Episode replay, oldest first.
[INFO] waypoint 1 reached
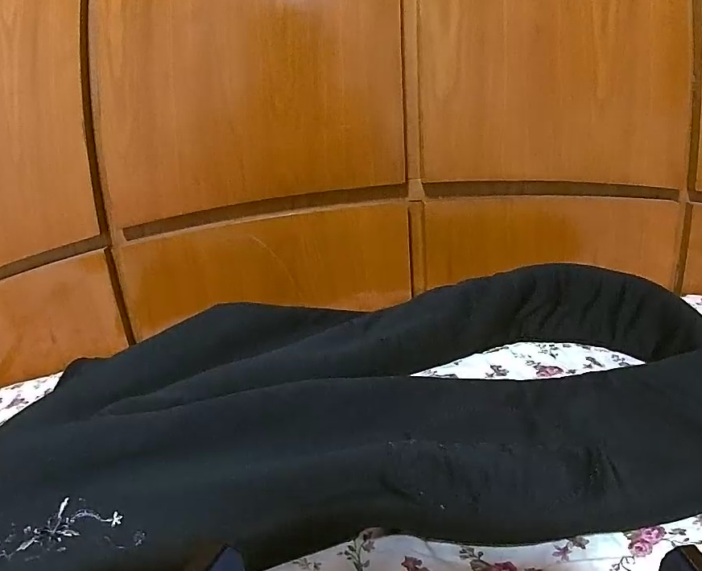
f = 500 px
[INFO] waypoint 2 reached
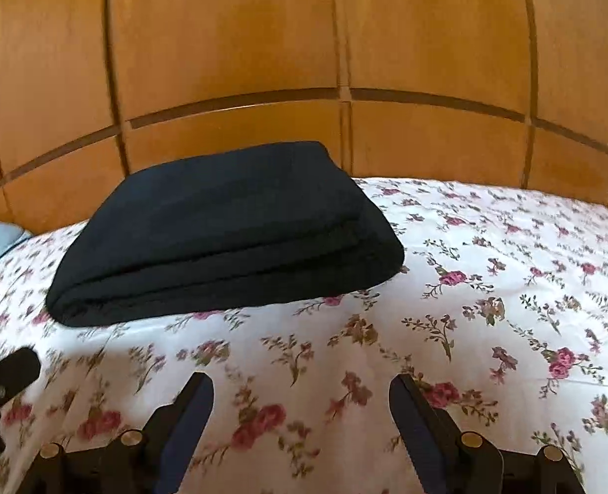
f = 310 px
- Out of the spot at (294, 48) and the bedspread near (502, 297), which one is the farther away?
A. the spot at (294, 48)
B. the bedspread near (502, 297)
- A
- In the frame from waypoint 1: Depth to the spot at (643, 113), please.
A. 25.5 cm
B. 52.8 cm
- B
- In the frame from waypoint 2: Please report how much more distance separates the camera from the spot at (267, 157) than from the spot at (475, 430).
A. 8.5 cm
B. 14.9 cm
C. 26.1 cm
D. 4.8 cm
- C
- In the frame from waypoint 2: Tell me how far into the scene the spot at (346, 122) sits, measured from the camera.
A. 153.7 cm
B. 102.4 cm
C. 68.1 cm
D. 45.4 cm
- D
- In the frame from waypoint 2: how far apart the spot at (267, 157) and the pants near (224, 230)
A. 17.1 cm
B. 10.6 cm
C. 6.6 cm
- A
